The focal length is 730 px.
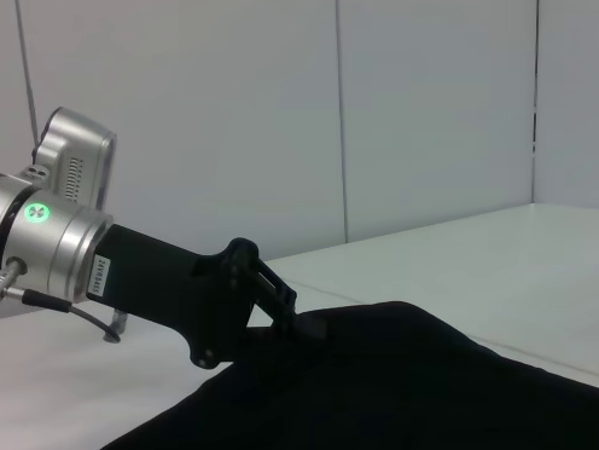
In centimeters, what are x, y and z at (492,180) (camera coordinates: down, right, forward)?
(-7.3, 31.9, 120.1)

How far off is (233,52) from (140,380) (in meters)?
0.490

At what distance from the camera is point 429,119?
110.6 centimetres

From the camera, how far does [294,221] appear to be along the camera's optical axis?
0.999 meters

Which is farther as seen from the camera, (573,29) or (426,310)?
(573,29)

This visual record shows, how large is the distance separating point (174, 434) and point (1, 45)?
1.671 feet

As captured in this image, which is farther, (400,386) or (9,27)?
(9,27)

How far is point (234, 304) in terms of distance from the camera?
44.9 cm

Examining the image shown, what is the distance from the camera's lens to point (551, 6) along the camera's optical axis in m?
1.176

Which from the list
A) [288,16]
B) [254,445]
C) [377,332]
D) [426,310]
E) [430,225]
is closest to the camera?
[254,445]

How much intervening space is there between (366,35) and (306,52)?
0.103 m

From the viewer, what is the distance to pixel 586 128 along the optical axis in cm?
116.5

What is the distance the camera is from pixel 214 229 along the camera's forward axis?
937 millimetres

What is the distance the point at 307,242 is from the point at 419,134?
9.79 inches

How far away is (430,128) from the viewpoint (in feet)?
3.642

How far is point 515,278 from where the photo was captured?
2.595 ft

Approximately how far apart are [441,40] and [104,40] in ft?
1.655

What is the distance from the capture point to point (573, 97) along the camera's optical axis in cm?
117.4

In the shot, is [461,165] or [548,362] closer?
[548,362]

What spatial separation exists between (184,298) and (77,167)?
137 millimetres

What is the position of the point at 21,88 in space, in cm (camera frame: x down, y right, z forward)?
(-14.2, -29.2, 79.9)

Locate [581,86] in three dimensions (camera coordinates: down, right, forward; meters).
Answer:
(-0.221, 0.450, 1.159)

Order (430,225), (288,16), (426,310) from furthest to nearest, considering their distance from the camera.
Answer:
1. (430,225)
2. (288,16)
3. (426,310)
